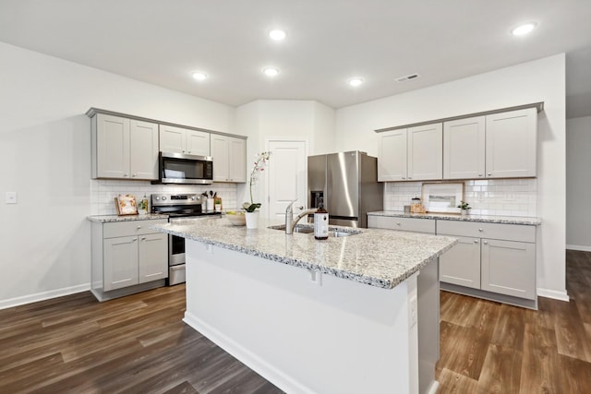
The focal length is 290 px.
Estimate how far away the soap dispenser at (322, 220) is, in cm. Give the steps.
Endpoints: (321, 199), (321, 240)
Physical size: about 25.6 cm
Size in the image = 240 - 199 = 41 px
Depth = focal length * physical size / size in the image = 290 * 25.6 / 41 = 181.1 cm
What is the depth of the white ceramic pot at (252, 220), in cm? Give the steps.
Endpoints: (252, 211), (252, 229)
Physical size: about 14.1 cm
Size in the image = 229 - 211 = 18 px
Depth = focal length * physical size / size in the image = 290 * 14.1 / 18 = 227.2 cm
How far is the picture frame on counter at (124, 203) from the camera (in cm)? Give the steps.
Endpoints: (115, 204), (137, 204)
Physical size: about 28.5 cm
Size in the image = 137 - 115 = 22 px
Depth = focal length * physical size / size in the image = 290 * 28.5 / 22 = 375.7 cm
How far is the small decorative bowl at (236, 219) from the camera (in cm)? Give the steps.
Endpoints: (225, 216), (245, 216)
Physical size: about 16.7 cm
Size in the image = 245 - 225 = 20 px
Depth = focal length * physical size / size in the image = 290 * 16.7 / 20 = 242.2 cm
